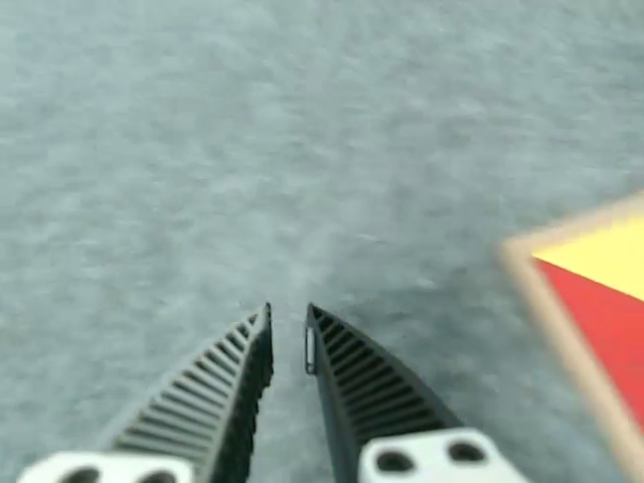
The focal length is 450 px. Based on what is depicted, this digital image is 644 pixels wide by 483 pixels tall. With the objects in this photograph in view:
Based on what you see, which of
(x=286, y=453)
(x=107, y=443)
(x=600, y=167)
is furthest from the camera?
(x=600, y=167)

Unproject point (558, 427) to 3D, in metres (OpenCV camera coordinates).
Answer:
(0.094, 0.072, 0.179)

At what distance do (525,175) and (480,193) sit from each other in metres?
0.025

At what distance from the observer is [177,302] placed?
206mm

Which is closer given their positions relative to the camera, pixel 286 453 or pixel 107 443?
pixel 107 443

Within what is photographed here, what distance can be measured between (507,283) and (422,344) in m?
0.049

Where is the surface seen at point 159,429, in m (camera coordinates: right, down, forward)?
(-0.028, 0.032, 0.079)

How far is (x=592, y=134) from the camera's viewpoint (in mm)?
234

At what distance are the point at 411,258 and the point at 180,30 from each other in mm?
198

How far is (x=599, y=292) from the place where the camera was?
0.624 feet

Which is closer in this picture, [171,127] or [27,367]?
[27,367]

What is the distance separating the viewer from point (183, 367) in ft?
0.312

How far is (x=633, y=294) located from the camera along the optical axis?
19.0 centimetres

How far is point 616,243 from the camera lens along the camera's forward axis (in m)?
0.199

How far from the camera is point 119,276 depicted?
212 mm

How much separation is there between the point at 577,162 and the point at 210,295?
0.625 feet

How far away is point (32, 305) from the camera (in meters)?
0.208

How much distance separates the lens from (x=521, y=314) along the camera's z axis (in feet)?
0.649

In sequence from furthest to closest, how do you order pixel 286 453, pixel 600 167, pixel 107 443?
1. pixel 600 167
2. pixel 286 453
3. pixel 107 443

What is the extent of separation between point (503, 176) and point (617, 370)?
100mm

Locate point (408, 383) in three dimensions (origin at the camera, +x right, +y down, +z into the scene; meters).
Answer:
(0.018, 0.028, 0.092)

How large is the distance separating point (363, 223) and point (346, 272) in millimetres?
26

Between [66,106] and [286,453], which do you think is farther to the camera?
[66,106]
